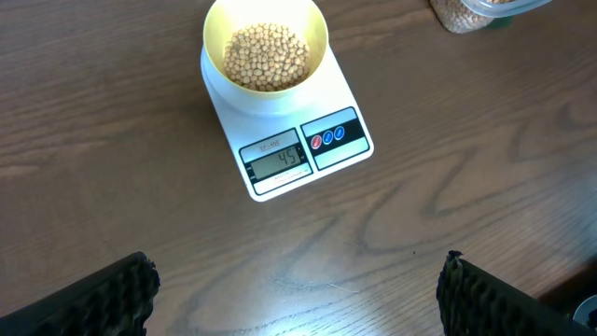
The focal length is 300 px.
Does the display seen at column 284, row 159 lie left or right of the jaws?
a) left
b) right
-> a
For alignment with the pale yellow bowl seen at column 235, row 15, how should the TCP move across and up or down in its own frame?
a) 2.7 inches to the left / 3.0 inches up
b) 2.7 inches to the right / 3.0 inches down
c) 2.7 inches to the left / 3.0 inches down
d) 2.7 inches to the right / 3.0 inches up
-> a
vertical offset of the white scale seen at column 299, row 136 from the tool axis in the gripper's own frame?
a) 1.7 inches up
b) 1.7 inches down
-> b
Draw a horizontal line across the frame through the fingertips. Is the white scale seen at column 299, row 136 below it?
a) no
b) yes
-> a
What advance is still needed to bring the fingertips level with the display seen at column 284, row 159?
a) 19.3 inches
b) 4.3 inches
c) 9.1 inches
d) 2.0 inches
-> c
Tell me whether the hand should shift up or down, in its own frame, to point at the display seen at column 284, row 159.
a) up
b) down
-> b
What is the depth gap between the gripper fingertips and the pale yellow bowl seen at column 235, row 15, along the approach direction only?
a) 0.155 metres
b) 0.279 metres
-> b
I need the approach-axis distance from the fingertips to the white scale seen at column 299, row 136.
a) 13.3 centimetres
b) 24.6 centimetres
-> b
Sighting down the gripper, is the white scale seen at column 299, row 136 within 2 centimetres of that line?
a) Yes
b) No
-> b
